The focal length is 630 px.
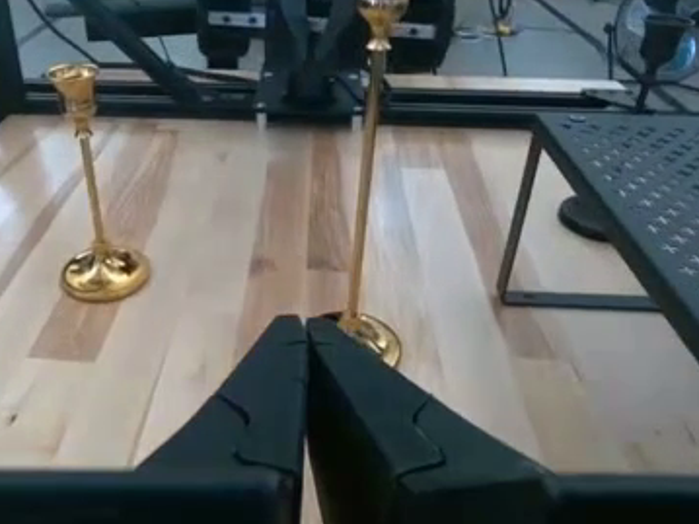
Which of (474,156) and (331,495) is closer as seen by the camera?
(331,495)

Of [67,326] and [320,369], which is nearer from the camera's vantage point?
[320,369]

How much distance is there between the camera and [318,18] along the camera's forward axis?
45.8 cm

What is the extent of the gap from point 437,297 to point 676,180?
17.5cm

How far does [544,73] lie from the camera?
335.6cm

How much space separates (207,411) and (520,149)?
25.89 inches

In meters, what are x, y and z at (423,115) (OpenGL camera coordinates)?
(0.080, 0.163, -0.722)

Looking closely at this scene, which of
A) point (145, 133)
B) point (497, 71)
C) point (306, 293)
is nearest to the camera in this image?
point (306, 293)

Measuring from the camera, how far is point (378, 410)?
0.072 m

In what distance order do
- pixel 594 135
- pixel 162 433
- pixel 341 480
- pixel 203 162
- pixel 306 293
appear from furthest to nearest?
pixel 203 162 → pixel 306 293 → pixel 594 135 → pixel 162 433 → pixel 341 480

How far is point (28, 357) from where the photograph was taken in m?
0.373

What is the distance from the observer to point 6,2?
2.013 ft

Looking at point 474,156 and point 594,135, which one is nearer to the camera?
point 594,135

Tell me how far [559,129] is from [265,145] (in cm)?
34.0

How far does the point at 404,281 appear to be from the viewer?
48.0 cm

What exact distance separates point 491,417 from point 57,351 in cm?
26.4

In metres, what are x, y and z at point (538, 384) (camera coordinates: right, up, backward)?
(0.110, -0.073, -0.405)

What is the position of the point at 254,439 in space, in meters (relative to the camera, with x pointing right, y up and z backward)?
(-0.010, -0.018, -0.065)

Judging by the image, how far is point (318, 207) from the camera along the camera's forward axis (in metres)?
0.555

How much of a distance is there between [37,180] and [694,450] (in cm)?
53.3

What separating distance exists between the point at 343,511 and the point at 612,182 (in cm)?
29.3

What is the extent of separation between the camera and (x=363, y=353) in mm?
90

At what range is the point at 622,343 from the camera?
447mm
